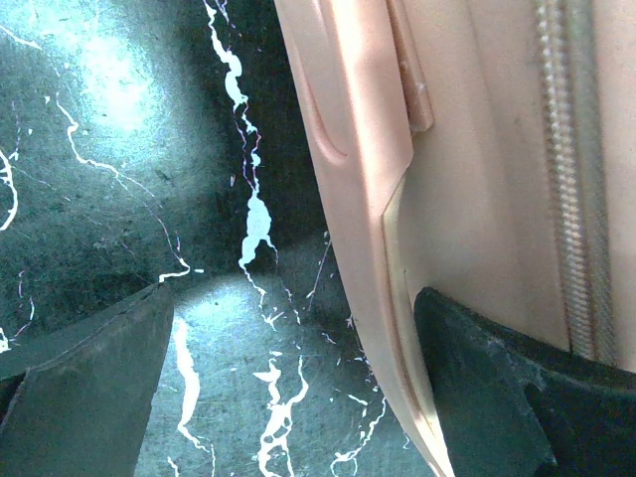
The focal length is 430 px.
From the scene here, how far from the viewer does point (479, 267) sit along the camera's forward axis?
11.0 cm

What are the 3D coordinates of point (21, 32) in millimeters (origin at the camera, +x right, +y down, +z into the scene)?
(-83, -58, 116)

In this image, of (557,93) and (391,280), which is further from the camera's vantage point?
(391,280)

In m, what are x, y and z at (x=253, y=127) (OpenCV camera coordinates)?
(-0.024, -0.041, 0.160)

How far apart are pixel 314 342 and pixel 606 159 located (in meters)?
0.152

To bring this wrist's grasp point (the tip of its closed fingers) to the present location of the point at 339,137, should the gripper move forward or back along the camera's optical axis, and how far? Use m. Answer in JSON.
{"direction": "back", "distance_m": 0.044}

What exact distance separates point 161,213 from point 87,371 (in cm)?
7.2

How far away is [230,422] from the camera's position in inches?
7.48

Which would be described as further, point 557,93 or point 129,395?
point 129,395

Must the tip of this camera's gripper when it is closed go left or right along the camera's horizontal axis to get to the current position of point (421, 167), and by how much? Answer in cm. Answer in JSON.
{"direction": "right", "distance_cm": 3.5}

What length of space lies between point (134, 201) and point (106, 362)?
6.4 centimetres

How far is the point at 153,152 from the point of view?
14.3cm

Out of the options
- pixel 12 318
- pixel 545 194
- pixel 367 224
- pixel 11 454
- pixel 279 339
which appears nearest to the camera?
pixel 11 454

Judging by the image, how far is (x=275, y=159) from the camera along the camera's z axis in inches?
6.61

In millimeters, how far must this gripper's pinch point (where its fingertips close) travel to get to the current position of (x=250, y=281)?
33

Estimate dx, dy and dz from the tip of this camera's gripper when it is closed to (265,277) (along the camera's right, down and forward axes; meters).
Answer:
(-0.013, -0.003, 0.031)

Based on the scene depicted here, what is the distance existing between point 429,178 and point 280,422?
5.87 inches

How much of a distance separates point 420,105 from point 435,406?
0.285 ft

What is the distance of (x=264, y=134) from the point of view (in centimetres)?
16.3

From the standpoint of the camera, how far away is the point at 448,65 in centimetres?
9.3

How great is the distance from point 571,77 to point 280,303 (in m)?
0.139

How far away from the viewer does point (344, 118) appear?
0.328ft

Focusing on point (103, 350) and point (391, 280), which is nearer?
point (103, 350)

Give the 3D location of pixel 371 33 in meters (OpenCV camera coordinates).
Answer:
(0.011, -0.044, 0.092)

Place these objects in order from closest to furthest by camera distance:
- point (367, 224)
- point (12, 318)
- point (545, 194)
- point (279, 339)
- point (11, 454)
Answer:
1. point (11, 454)
2. point (545, 194)
3. point (367, 224)
4. point (12, 318)
5. point (279, 339)

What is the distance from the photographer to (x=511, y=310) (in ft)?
0.346

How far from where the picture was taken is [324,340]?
20.7 centimetres
